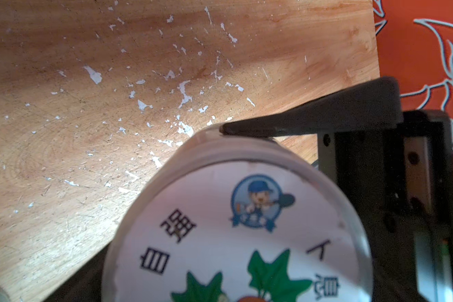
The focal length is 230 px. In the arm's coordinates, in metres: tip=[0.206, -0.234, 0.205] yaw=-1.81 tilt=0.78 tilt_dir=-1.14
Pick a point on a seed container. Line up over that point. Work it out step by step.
Seed container: pixel (239, 239)
Spot straight below the gripper: (125, 166)
Error right in the picture ≈ -0.017 m (as if seen from straight overhead; perspective puts the point's pixel right of the landing spot)
Error up in the picture ≈ 0.019 m (as if seen from straight overhead; perspective puts the point's pixel below the landing spot)
Picture right, in the arm's axes = (cos(yaw), sin(yaw)) = (cos(-1.81), sin(-1.81)) = (-0.237, -0.972)
Picture up, in the arm's axes = (-sin(yaw), cos(yaw)) = (0.972, -0.237)
Move = error right × picture right + error up × picture up = -0.017 × (-0.237, -0.972) + 0.019 × (0.972, -0.237) = (0.022, 0.012) m
New position = tip + move = (0.206, -0.234) + (0.022, 0.012) = (0.228, -0.222) m
Length of the move = √(0.022² + 0.012²) = 0.025 m
Already lined up (within 0.02 m)? 0.025 ≥ 0.02, so no
